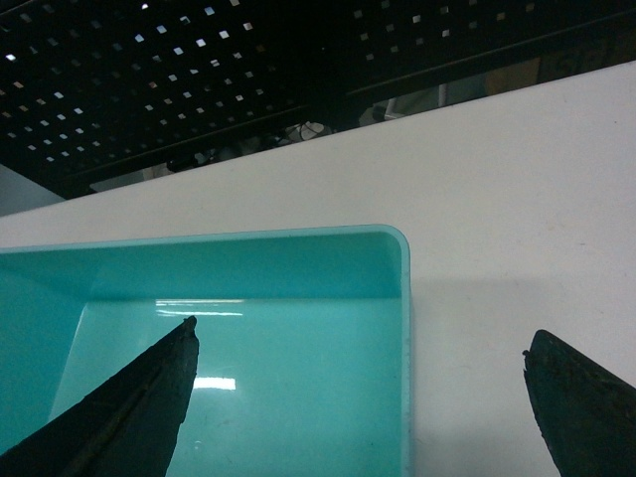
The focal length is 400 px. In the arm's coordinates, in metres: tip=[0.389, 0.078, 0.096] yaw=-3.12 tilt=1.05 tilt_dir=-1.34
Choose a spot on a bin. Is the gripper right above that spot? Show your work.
Bin: pixel (338, 338)
Spot straight below the gripper: (410, 383)
Error right in the picture ~ -0.062 m
Error up in the picture ~ 0.046 m
Picture right, in the arm's axes = (cos(yaw), sin(yaw)) = (cos(-3.12), sin(-3.12)) = (-1.000, -0.022)
Picture up, in the arm's axes = (-sin(yaw), cos(yaw)) = (0.022, -1.000)
Move = error right * picture right + error up * picture up = -0.062 * (-1.000, -0.022) + 0.046 * (0.022, -1.000) = (0.063, -0.045) m
Target = tip + move = (0.389, 0.078) + (0.063, -0.045) = (0.452, 0.033) m
Length of the move = sqrt(0.063**2 + (-0.045)**2) = 0.077 m
Lined up (within 0.02 m)? 0.077 >= 0.02, so no
